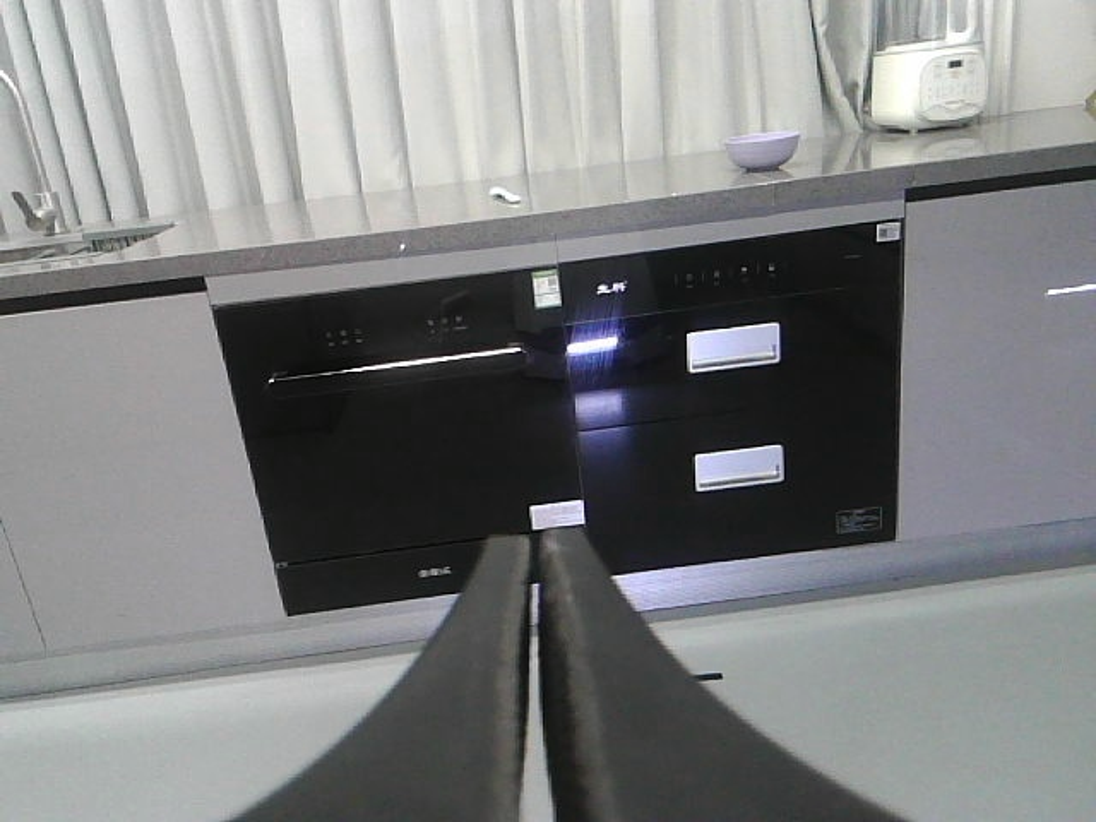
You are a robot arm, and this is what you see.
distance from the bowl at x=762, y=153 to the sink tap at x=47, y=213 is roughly one hundred forty-six centimetres
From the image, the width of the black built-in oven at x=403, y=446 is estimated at fifty-eight centimetres.
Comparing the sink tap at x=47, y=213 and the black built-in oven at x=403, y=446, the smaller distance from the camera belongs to the black built-in oven.
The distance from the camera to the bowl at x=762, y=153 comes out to one hundred forty-nine centimetres.
